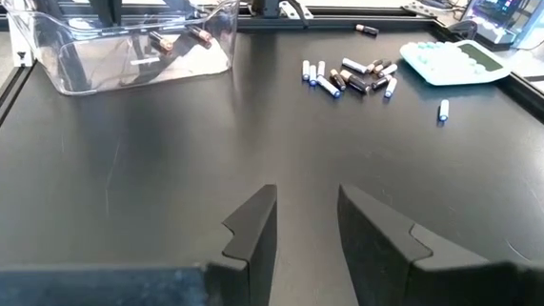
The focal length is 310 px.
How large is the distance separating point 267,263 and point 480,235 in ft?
0.991

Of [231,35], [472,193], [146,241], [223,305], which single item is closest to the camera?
[223,305]

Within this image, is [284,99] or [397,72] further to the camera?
[397,72]

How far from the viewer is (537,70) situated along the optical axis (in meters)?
2.525

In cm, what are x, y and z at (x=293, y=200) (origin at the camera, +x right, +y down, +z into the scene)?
(2.2, 4.7, 30.3)

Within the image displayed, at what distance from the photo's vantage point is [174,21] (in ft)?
1.223

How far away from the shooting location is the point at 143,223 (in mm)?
273

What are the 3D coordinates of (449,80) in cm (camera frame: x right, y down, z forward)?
(27.9, -11.4, 47.4)

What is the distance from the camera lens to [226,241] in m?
0.064

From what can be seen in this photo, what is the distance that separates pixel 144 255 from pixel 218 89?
24.3 cm

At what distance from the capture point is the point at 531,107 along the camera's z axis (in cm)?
46.5

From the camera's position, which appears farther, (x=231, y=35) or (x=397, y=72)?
(x=397, y=72)

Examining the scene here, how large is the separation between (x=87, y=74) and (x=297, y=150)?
0.277m

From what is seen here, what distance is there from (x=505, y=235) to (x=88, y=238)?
38.2 cm

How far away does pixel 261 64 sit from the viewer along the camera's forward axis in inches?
18.91

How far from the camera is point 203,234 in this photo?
0.886 feet

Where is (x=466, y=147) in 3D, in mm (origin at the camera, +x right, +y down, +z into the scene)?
(247, -7, 383)

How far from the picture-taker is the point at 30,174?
30.0 centimetres

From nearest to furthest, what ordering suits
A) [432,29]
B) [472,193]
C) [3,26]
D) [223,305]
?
[223,305] → [472,193] → [3,26] → [432,29]

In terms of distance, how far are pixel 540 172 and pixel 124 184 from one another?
47.2 cm

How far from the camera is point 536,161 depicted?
1.233ft
